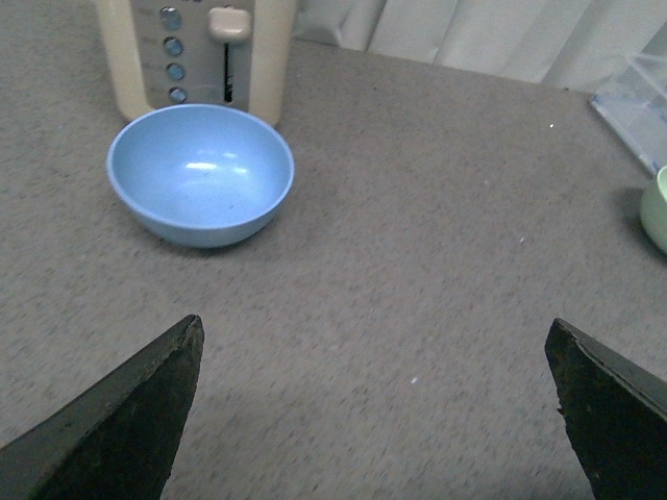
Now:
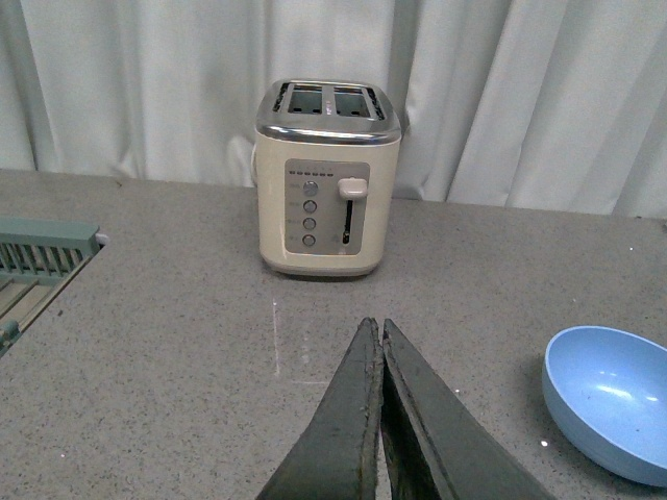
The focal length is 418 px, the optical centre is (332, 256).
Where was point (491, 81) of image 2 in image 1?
out of view
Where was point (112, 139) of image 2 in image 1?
out of view
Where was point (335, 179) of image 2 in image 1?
[204, 8]
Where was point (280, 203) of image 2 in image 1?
[129, 37]
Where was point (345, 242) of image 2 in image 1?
[228, 99]
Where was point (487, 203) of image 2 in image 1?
[413, 58]
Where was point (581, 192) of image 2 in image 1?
[515, 53]
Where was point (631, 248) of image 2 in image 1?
[551, 125]
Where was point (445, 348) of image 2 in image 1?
[342, 236]
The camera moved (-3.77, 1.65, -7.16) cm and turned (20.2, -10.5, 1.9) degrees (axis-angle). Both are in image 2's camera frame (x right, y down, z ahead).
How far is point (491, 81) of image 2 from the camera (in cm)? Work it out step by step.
In image 1: out of view, so can't triangulate
Depth ≈ 58.5 cm
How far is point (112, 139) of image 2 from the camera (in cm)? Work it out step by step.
In image 1: out of view, so can't triangulate
Depth ≈ 68.6 cm
